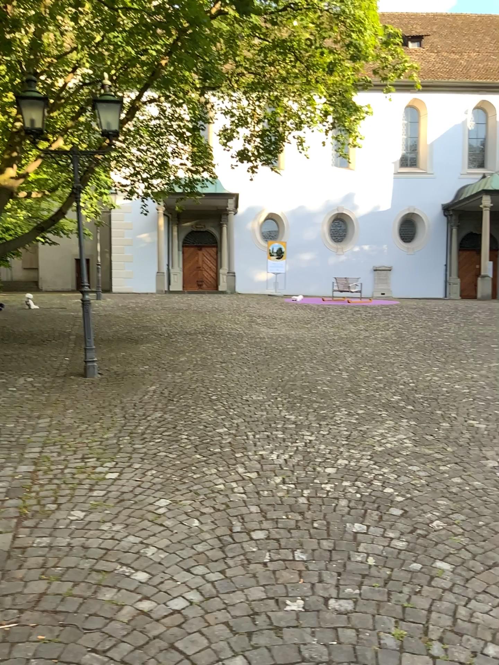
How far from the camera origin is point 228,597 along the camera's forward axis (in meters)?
2.27

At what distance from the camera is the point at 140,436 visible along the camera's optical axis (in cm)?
447

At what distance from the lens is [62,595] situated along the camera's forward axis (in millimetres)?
2297

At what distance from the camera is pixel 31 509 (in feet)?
10.3

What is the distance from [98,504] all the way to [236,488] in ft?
2.66

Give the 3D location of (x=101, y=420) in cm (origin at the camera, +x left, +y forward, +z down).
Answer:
(130, 491, 85)

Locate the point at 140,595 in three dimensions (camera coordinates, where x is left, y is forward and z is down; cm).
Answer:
(45, 229, 111)

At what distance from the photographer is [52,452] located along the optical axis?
13.4 ft

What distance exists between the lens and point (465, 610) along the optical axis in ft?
7.10

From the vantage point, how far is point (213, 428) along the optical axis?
15.2 feet

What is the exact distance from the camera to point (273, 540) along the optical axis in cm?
273

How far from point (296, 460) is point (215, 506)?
36.1 inches

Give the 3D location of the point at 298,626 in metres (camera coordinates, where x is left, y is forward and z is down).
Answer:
(-0.19, 2.09, 1.13)

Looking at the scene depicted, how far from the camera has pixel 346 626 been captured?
2.08 m
